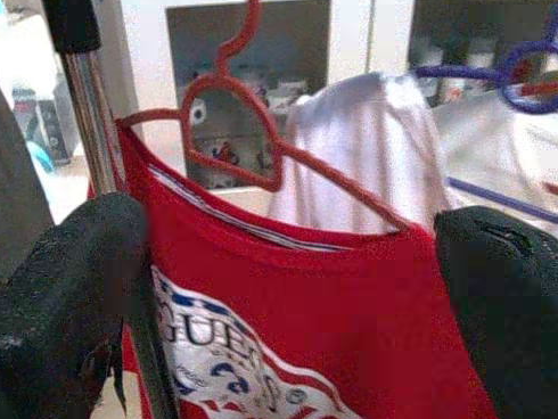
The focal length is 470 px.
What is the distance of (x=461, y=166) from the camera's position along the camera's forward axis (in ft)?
1.259

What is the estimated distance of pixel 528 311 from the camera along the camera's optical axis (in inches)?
2.82

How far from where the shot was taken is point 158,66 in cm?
66.4

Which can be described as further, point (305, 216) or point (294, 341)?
point (305, 216)

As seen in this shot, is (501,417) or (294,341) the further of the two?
(294,341)

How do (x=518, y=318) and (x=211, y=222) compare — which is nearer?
(x=518, y=318)

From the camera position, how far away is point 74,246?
7.2 cm

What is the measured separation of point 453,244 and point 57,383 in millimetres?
74

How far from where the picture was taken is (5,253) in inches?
41.99

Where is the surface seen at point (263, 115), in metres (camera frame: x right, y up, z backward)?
(-0.008, 0.048, -0.232)

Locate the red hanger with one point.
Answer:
(237,125)

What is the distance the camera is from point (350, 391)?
0.950 feet

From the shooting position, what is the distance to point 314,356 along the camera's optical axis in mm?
293

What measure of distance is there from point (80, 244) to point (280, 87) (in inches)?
32.62

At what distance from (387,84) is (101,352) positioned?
0.276 metres

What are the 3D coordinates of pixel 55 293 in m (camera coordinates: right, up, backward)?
(-0.032, -0.012, -0.063)

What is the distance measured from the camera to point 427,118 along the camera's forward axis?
0.996 feet

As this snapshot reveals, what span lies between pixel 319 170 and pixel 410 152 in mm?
112
